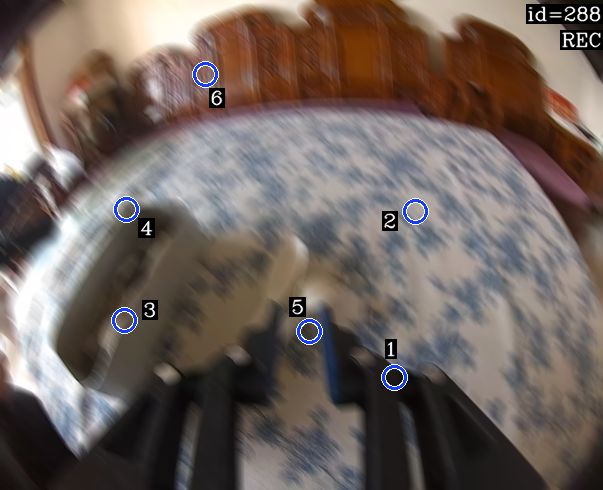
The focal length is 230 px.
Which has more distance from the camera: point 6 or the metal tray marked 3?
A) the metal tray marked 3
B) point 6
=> B
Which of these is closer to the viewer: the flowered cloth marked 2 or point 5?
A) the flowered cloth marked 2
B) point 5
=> B
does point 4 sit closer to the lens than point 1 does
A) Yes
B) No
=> B
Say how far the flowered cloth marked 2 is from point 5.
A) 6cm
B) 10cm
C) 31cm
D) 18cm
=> D
